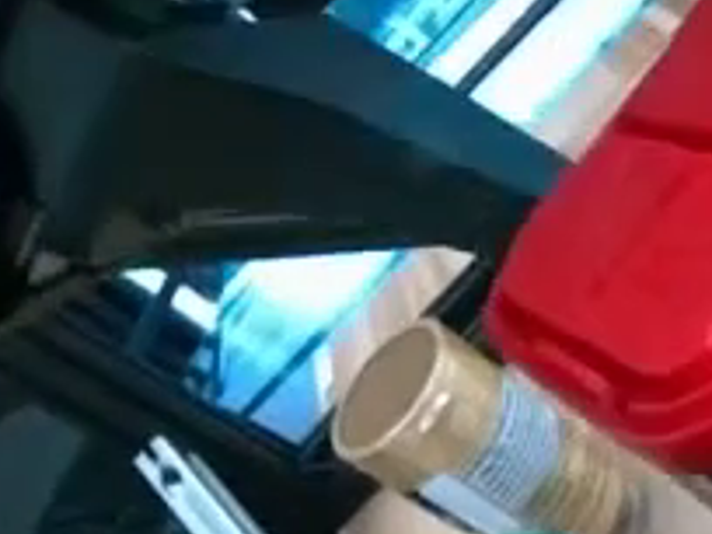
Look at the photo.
Input: How much more distant than the surface at (x=629, y=284) is the surface at (x=92, y=532) (cm)? Answer in JSON.
Output: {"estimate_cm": 167.5}
Input: Are the camera and the surface at (x=406, y=193) separated by more than 9 centimeters? Answer in JSON.
Output: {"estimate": true}
Input: What's the distance from my viewpoint to the surface at (x=546, y=267) (cm)? Answer in JSON.
Output: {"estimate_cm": 12.7}
